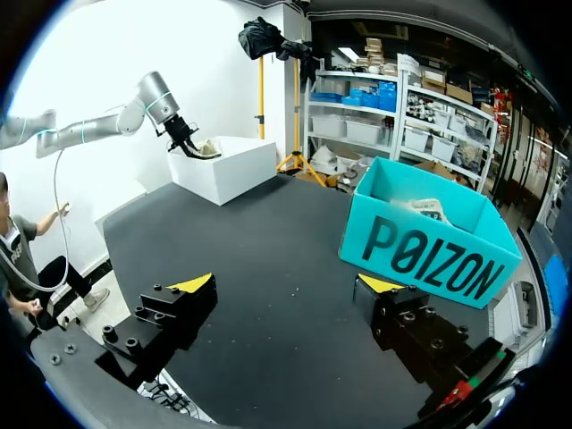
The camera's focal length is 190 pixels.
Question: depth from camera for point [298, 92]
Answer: Looks like 182.9 cm.

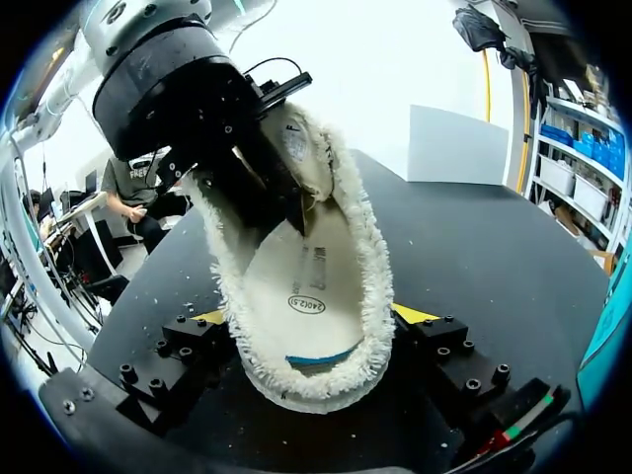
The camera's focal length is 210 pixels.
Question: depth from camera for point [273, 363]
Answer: Looks like 6.4 cm.

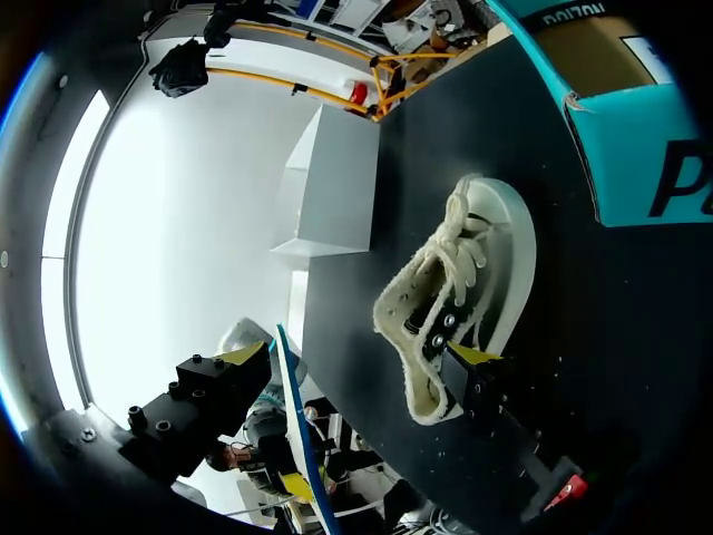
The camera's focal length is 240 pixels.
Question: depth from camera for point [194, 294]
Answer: Looks like 125.0 cm.

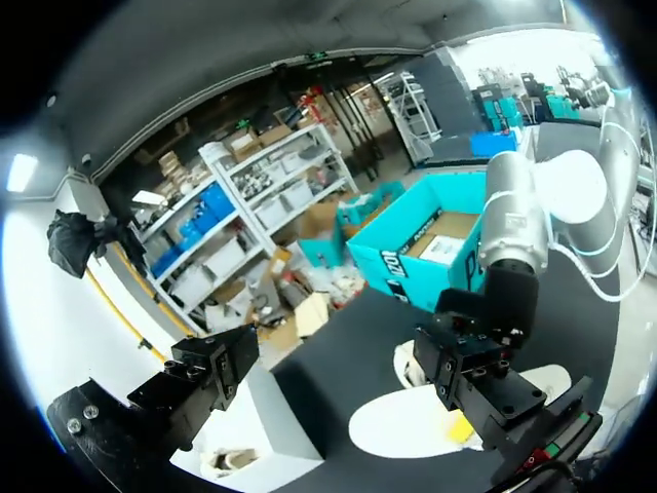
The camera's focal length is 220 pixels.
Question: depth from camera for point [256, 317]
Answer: Looks like 179.8 cm.

